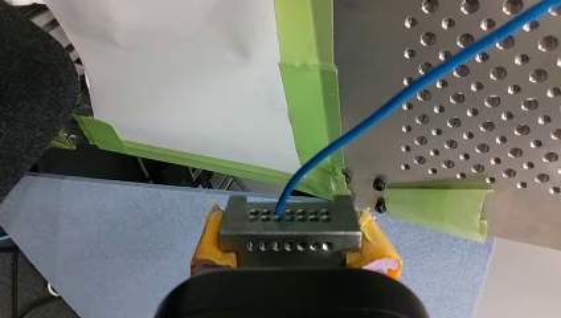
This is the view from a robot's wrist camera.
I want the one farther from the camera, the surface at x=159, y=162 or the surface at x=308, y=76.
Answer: Between the surface at x=159, y=162 and the surface at x=308, y=76, the greater distance from the camera belongs to the surface at x=159, y=162.
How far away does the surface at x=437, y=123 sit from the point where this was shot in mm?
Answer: The surface at x=437, y=123 lies at roughly 277 millimetres from the camera.
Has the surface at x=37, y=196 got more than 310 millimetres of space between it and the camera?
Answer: Yes
